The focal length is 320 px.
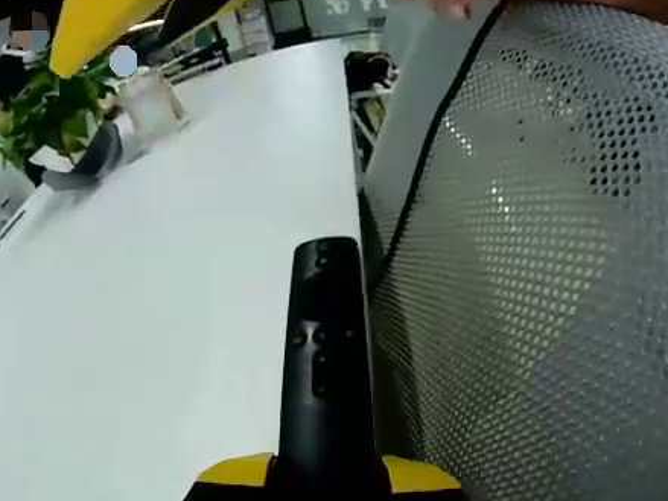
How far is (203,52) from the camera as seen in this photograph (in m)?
1.282

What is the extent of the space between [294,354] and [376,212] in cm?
12.4

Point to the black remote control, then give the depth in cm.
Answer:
[324,390], 11.3 cm

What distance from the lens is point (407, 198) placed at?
18.6cm

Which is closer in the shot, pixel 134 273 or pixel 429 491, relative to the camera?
pixel 429 491

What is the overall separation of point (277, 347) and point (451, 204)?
114 mm

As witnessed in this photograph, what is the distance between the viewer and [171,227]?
0.273m

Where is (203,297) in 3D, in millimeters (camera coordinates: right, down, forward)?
(-86, 29, 198)

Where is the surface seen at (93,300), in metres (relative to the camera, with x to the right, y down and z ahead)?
(-0.212, 0.037, 0.224)

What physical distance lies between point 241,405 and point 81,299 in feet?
0.701

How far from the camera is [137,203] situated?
33.8cm

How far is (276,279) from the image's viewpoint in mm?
198

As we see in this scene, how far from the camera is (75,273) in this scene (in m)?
0.266

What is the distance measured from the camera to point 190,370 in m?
0.159

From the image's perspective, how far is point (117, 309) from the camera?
208mm

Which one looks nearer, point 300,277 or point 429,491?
point 429,491

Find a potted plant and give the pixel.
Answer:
(50,127)

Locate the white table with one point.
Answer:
(131, 344)

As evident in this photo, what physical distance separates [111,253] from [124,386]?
168mm

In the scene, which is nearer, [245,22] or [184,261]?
[184,261]
